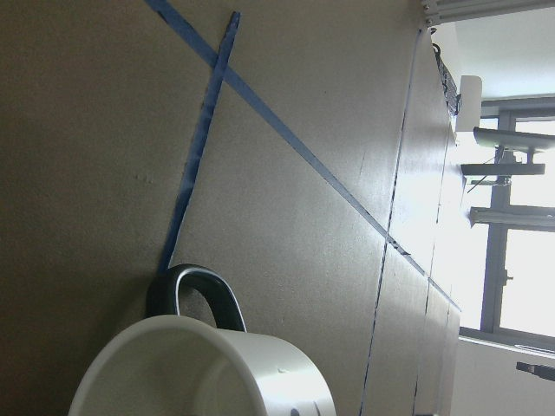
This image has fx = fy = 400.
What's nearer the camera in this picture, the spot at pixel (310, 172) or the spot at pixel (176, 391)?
the spot at pixel (176, 391)

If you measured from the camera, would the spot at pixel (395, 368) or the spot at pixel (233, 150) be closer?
the spot at pixel (233, 150)

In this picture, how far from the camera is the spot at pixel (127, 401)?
18.6 cm

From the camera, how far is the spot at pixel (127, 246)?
19.2 cm

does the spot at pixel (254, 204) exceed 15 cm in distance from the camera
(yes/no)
yes

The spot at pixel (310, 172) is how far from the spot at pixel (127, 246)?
19.6 cm

